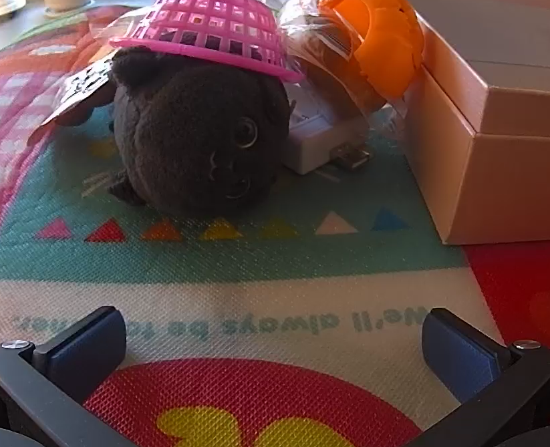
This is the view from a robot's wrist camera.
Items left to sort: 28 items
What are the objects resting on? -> A colorful printed cloth or mat
Distance of the upturned pink basket at (x=212, y=33) from camera < 30 cm? True or false? -> True
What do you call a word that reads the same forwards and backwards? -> A word that reads the same in both directions is called a palindrome.
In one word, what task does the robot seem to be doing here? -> Grasping
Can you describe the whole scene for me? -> A gripper with two dark fingers is open over a colorful printed fabric surface. Ahead of it are a dark plush toy on its side, a pink plastic basket, an orange object and a small white item. A pinkish box stands on the right.
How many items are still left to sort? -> There are 28 items left to sort.
